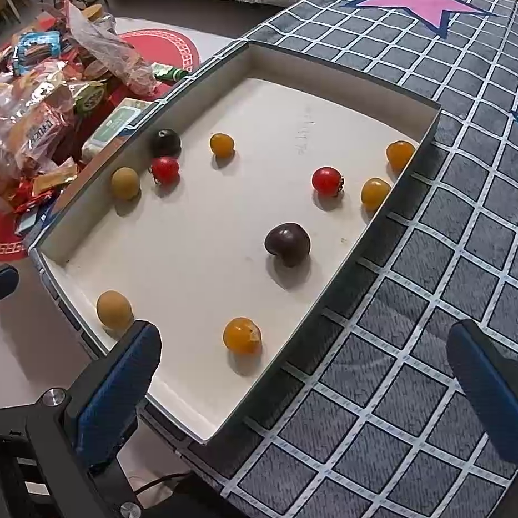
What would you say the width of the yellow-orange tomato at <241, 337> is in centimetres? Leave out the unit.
2.2
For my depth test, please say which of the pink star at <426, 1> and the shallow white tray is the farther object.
pink star
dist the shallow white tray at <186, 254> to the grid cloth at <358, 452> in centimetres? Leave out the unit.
17.8
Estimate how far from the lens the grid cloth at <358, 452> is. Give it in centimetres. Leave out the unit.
16.9
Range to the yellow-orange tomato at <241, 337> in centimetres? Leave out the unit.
18.8
